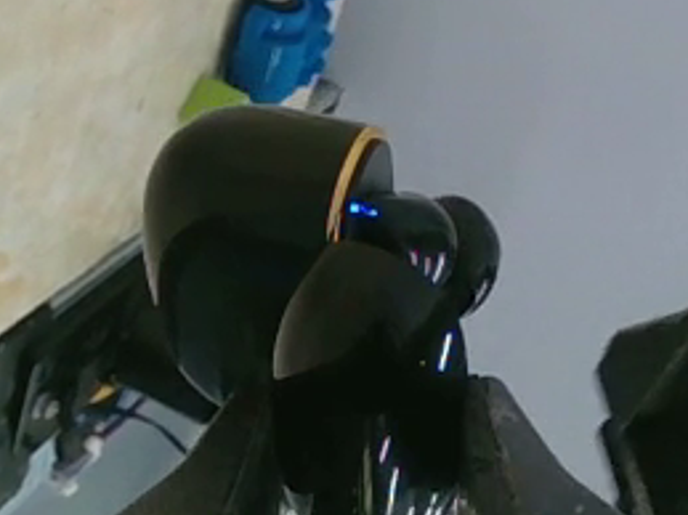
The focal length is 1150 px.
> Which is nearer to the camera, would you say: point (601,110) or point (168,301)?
Point (168,301).
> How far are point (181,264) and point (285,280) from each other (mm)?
15 mm.
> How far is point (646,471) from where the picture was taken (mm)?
251 mm.
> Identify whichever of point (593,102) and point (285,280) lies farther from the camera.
Point (593,102).
